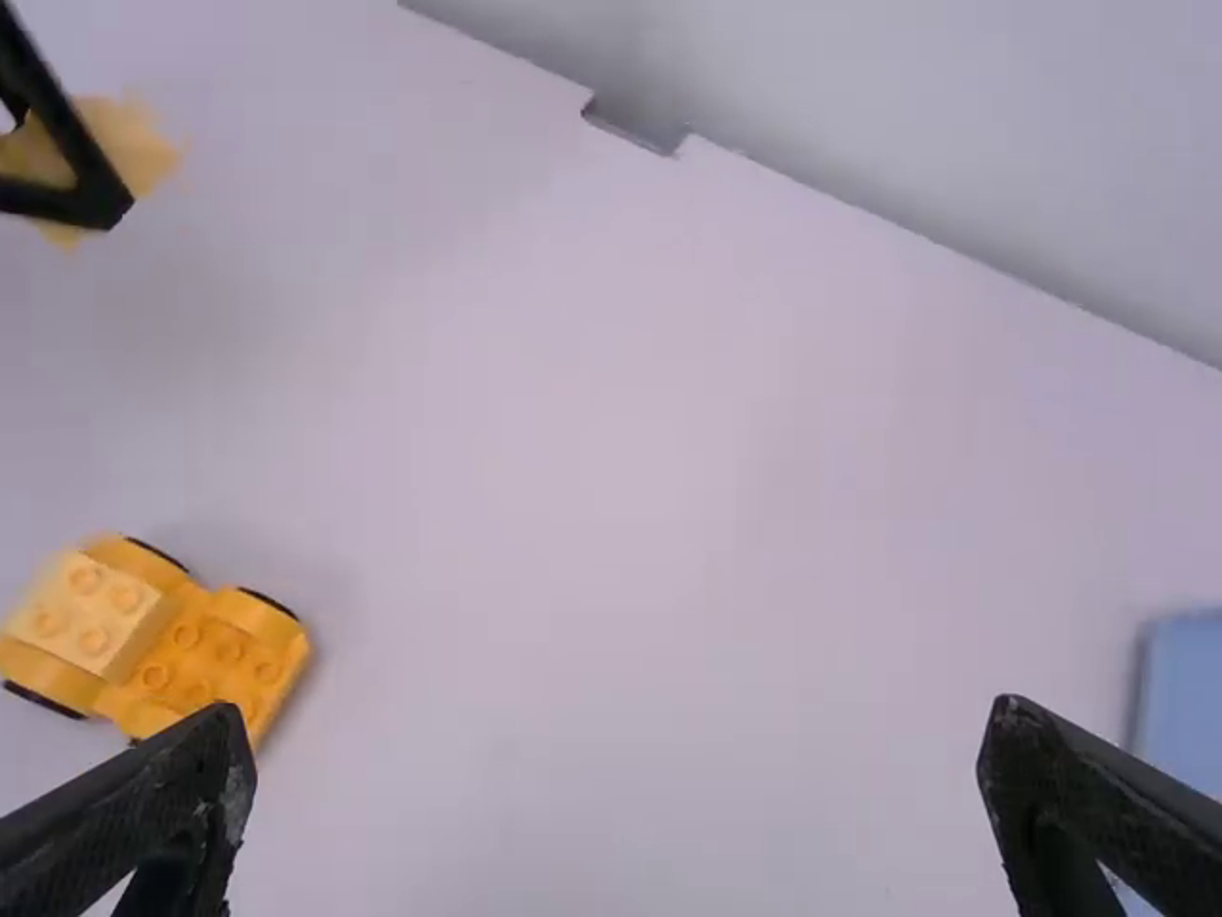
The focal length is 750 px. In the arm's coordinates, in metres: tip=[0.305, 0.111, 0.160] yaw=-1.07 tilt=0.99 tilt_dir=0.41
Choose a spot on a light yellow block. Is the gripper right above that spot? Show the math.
Light yellow block: at (86, 612)
Where the gripper would land: (543, 850)
Gap right in the image ~ -0.156 m
Gap up in the image ~ 0.065 m
Image right, in the arm's axes = (cos(yaw), sin(yaw)) = (cos(-1.07), sin(-1.07)) = (0.480, -0.877)
Image up, in the arm's axes = (-sin(yaw), cos(yaw)) = (0.877, 0.480)
Move = gap right * image right + gap up * image up = -0.156 * (0.480, -0.877) + 0.065 * (0.877, 0.480) = (-0.018, 0.168) m
New position = tip + move = (0.305, 0.111) + (-0.018, 0.168) = (0.287, 0.279) m
Length of the move = sqrt((-0.018)**2 + 0.168**2) = 0.169 m
Lined up (within 0.02 m)? 0.169 >= 0.02, so no
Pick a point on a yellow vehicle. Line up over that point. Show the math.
Yellow vehicle: at (117, 639)
Where the gripper would land: (543, 850)
Gap right in the image ~ -0.144 m
Gap up in the image ~ 0.057 m
Image right, in the arm's axes = (cos(yaw), sin(yaw)) = (cos(-1.07), sin(-1.07)) = (0.480, -0.877)
Image up, in the arm's axes = (-sin(yaw), cos(yaw)) = (0.877, 0.480)
Move = gap right * image right + gap up * image up = -0.144 * (0.480, -0.877) + 0.057 * (0.877, 0.480) = (-0.019, 0.154) m
New position = tip + move = (0.305, 0.111) + (-0.019, 0.154) = (0.286, 0.265) m
Length of the move = sqrt((-0.019)**2 + 0.154**2) = 0.155 m
Lined up before moving (within 0.02 m)? 0.155 >= 0.02, so no
